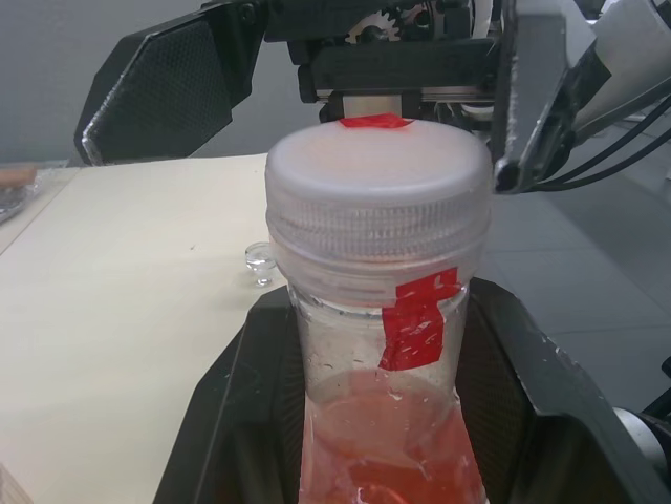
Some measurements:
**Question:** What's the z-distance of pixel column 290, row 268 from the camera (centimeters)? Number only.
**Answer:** 6.5

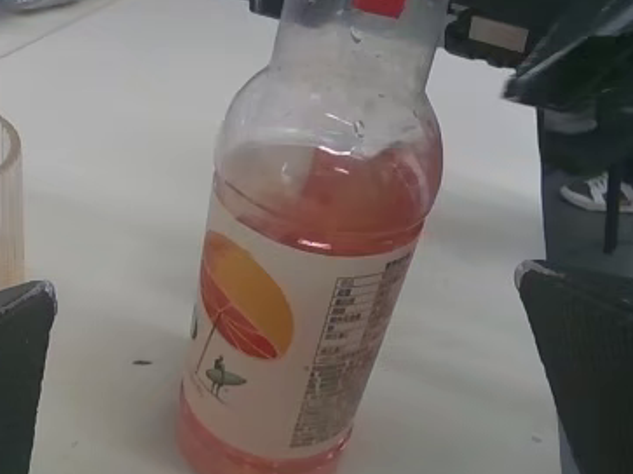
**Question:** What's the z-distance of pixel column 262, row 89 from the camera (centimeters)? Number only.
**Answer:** 17.9

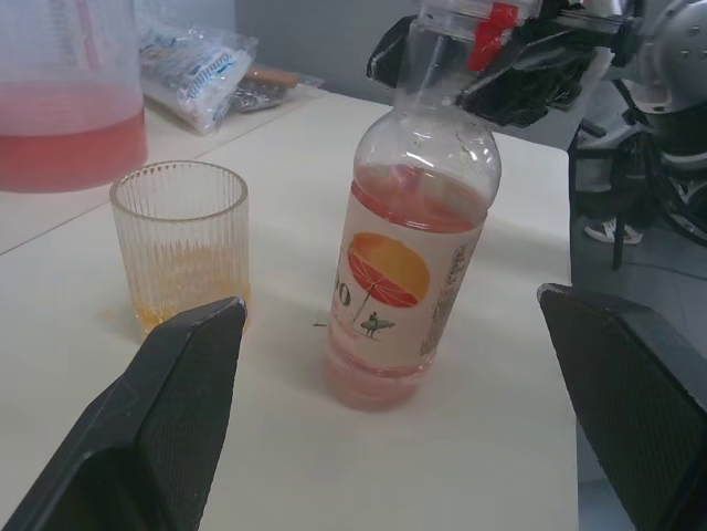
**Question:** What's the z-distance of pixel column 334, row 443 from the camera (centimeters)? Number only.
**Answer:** 22.0

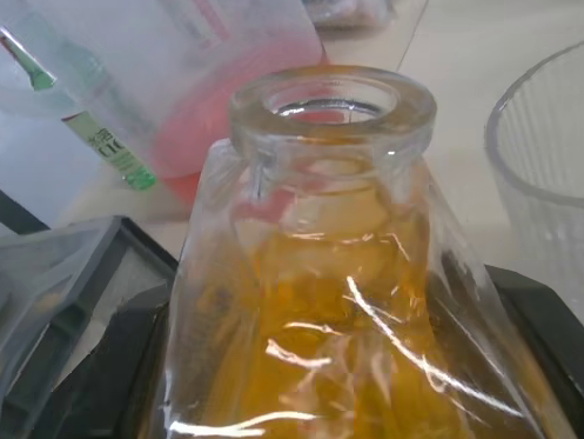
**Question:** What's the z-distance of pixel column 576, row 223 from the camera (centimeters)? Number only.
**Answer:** 11.7

